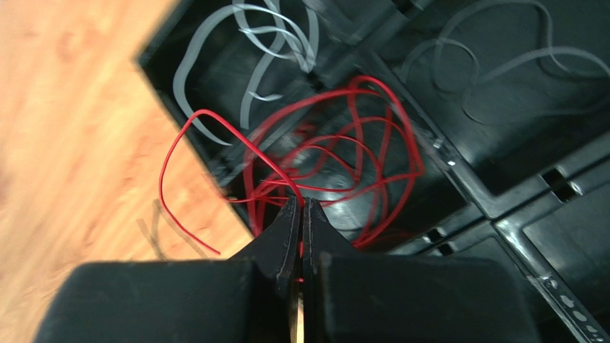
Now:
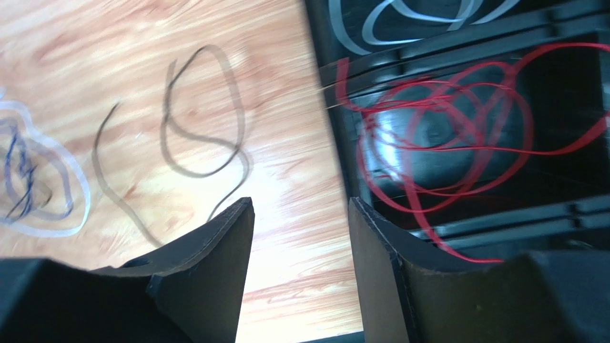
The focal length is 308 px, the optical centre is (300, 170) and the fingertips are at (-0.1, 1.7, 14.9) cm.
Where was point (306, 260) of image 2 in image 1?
out of view
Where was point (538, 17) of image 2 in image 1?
[302, 81]
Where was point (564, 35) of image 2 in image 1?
[332, 84]
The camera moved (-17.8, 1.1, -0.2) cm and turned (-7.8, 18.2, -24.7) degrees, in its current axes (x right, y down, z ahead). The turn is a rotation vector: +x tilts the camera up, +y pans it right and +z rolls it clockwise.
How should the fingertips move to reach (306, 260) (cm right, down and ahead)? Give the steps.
Same point in image 1: out of view, so can't triangulate
Estimated depth ≈ 30.8 cm
Right of the camera = (x − centre x) × depth / focal length = (306 − 300) × 30.8 / 308 = 0.6 cm
Down from the camera = (y − centre y) × depth / focal length = (260 − 170) × 30.8 / 308 = 9.0 cm
Offset = (right, down, depth) − fingertips = (0.6, 9.0, 30.8) − (-0.1, 1.7, 14.9) = (0.7, 7.3, 15.9) cm
Between the fingers? no
